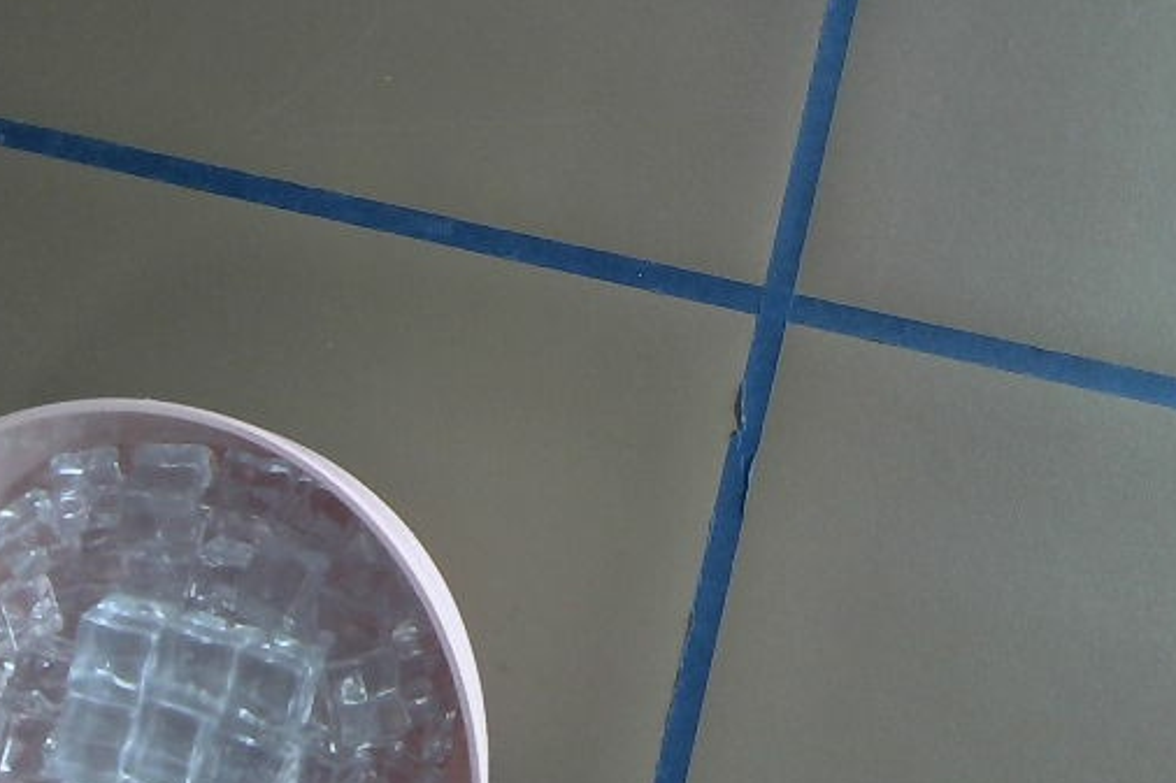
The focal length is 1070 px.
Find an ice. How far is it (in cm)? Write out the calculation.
Pixel: (24, 540)
Endpoints: (10, 503), (43, 569)
Apparent size = √((43 − 10)² + (569 − 503)²) = 74 px
Real size ≈ 2.3 cm
Distance from the camera = focal length × real size ÷ apparent size = 1070 × 2.3 ÷ 74 = 33.3 cm
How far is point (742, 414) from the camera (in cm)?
36.6
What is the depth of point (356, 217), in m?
0.383
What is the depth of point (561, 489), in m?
0.368
